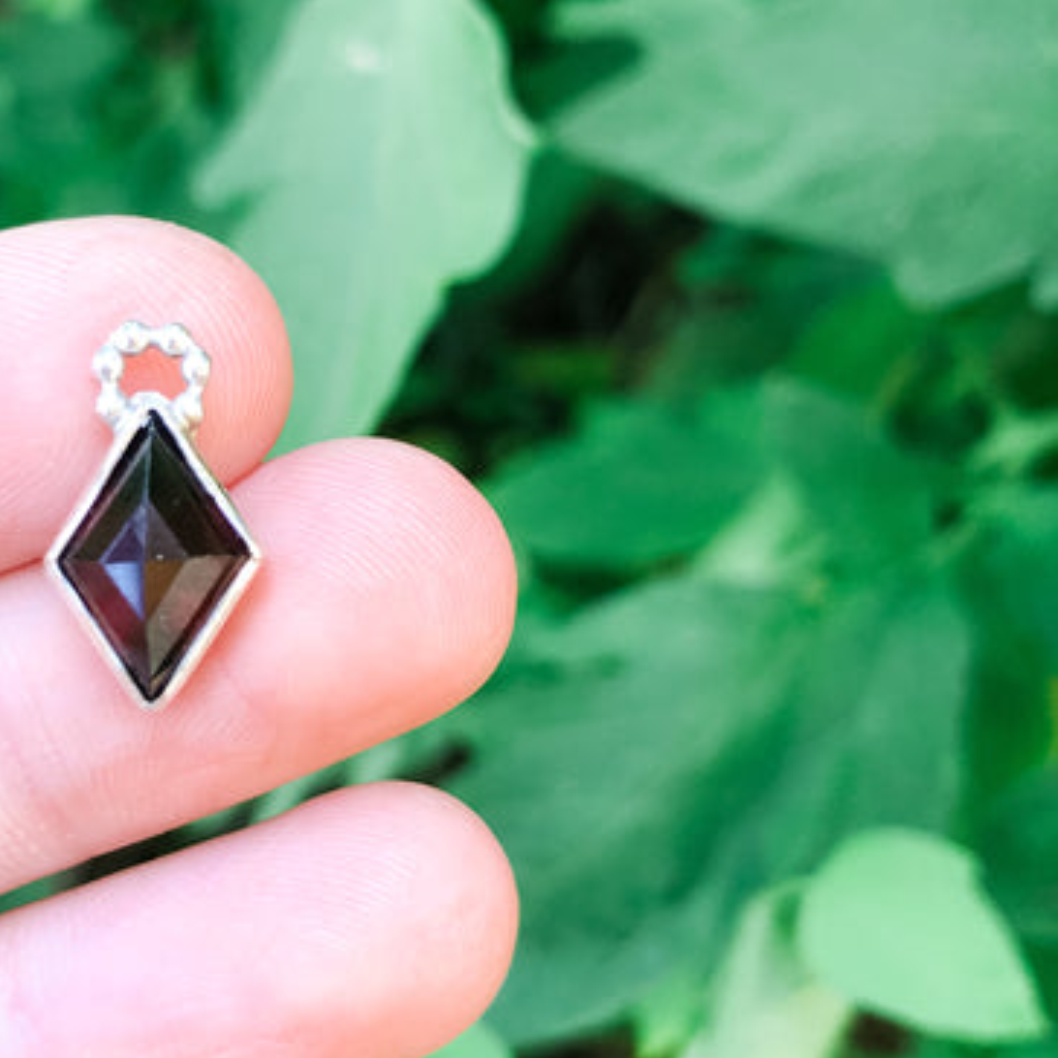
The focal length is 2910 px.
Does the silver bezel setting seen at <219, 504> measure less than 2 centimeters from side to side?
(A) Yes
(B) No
A
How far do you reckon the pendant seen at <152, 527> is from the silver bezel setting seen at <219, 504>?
0.3 centimeters
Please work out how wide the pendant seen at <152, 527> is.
0.9 centimeters
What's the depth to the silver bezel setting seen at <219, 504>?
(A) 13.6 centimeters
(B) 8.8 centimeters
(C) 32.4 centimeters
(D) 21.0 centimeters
A
